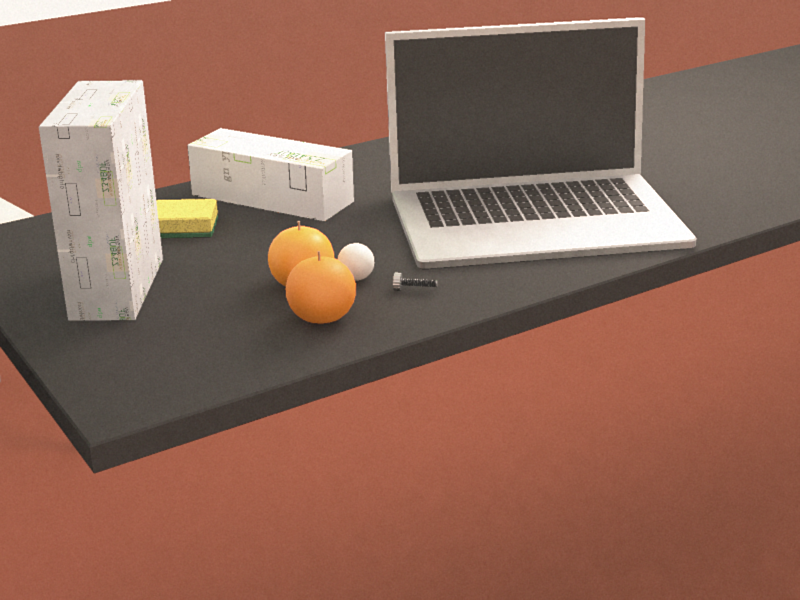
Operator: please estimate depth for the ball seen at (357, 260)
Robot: Maybe 1.34 metres.
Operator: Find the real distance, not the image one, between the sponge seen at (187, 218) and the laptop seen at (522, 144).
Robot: About 0.42 metres, straight-line.
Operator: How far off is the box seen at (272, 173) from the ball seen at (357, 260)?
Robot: Around 0.24 metres, point to point.
